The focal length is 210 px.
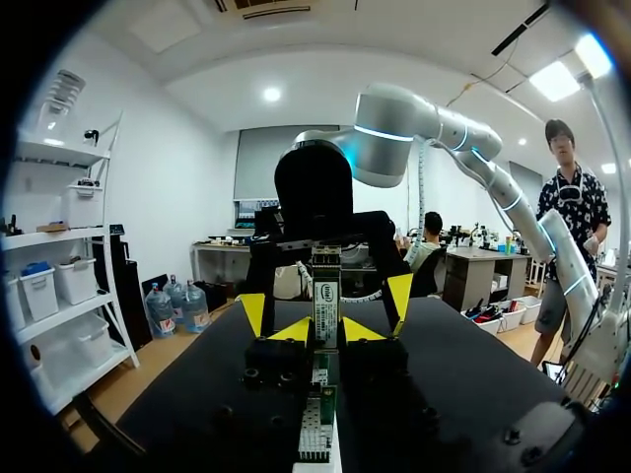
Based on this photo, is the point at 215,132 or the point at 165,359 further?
the point at 215,132

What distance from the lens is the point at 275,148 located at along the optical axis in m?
3.09

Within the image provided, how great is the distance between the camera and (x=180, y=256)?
216.7 cm

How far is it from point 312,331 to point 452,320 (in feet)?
1.71

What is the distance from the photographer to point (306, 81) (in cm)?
175.2

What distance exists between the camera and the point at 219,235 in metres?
3.05

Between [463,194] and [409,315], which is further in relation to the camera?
[463,194]

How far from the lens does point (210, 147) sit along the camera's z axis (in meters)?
2.58

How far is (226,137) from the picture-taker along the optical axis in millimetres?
2947

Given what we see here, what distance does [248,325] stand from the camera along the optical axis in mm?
458

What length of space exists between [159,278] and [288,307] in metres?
2.10

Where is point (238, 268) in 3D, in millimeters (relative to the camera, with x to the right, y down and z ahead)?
(-1440, 455, 3191)

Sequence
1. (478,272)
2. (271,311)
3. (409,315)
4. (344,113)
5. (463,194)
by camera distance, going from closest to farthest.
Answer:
(271,311) → (409,315) → (478,272) → (344,113) → (463,194)

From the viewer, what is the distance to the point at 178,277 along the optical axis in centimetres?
211.1

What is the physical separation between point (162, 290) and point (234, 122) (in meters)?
2.57

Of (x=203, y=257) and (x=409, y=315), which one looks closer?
(x=409, y=315)

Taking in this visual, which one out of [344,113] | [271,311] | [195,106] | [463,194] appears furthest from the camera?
[463,194]

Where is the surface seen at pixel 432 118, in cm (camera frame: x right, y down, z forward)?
(18.1, -20.7, 27.3)

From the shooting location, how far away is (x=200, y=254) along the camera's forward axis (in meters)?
2.59

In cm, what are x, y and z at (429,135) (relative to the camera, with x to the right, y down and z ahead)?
(18.2, -18.5, 29.6)

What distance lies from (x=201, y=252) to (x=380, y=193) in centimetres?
280.3

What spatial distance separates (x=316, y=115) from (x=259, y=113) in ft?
2.72

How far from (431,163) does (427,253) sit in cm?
207.4
